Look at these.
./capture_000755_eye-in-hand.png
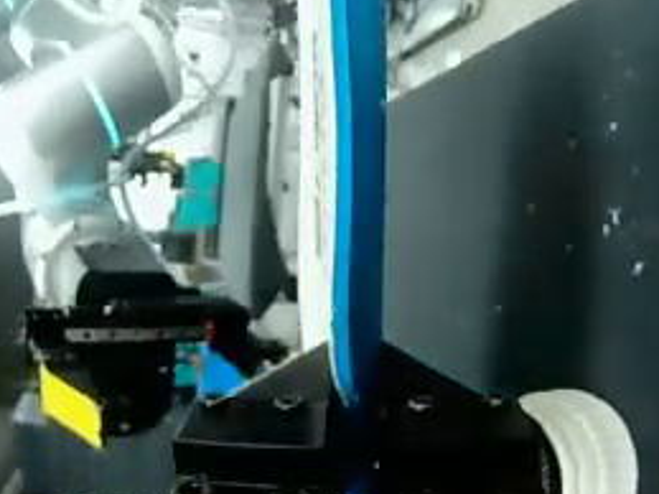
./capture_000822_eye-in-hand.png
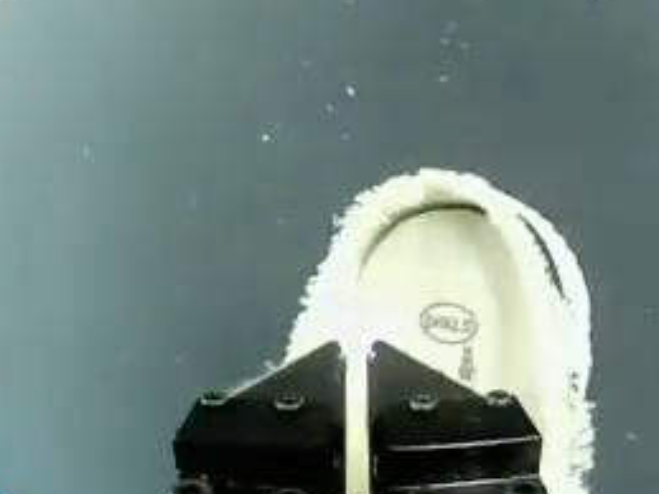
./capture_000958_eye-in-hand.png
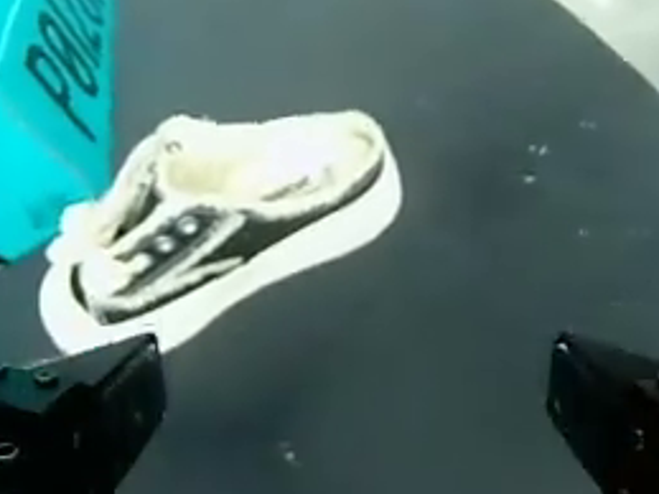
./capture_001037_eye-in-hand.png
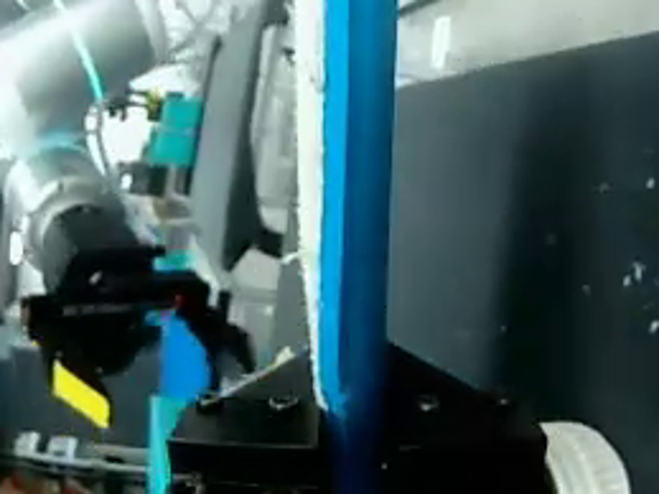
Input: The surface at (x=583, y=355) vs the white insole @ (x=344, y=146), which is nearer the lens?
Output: white insole @ (x=344, y=146)
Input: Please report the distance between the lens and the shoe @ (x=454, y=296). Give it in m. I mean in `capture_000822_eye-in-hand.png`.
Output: 0.136
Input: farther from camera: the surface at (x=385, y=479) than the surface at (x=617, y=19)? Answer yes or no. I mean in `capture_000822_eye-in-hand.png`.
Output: No.
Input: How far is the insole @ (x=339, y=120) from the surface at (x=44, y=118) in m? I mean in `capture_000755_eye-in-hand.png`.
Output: 0.366
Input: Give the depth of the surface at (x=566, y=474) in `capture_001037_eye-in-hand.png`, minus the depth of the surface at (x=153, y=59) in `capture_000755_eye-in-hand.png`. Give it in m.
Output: -0.205
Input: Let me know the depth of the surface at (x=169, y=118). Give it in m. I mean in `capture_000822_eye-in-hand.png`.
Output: 0.244
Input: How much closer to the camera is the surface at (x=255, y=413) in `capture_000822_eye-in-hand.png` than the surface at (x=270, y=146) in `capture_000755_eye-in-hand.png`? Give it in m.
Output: 1.206
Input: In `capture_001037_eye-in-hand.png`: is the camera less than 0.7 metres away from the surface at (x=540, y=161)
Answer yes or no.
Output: Yes.
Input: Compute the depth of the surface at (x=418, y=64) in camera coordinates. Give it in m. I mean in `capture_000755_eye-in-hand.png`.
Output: 2.098
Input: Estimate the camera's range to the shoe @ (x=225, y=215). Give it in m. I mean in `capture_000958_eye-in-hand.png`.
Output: 0.269
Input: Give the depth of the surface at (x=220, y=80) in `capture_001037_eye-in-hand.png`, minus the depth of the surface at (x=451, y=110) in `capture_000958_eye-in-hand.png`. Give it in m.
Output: 1.521
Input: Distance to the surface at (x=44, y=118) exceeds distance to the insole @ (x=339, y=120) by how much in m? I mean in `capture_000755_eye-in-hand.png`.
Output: 0.284
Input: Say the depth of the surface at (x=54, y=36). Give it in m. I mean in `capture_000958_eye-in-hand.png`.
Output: 0.413
